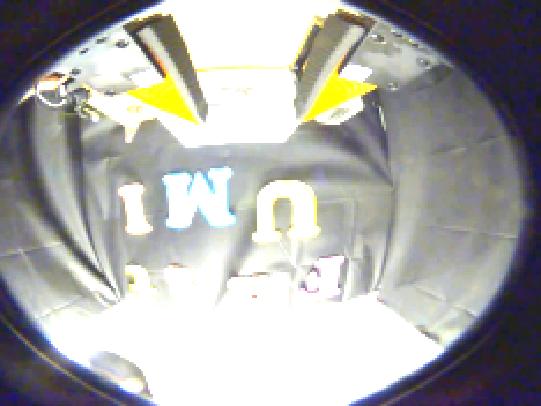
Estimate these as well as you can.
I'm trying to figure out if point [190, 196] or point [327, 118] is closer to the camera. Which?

Point [327, 118]

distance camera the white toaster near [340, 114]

62.5 cm

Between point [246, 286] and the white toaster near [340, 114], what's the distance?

108.9 cm

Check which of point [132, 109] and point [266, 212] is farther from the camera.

Point [266, 212]

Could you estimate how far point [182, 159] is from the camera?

82.8 cm

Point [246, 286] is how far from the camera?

92.7 cm

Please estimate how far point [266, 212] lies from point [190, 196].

40.2 cm

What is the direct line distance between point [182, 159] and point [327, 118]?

74.0 cm

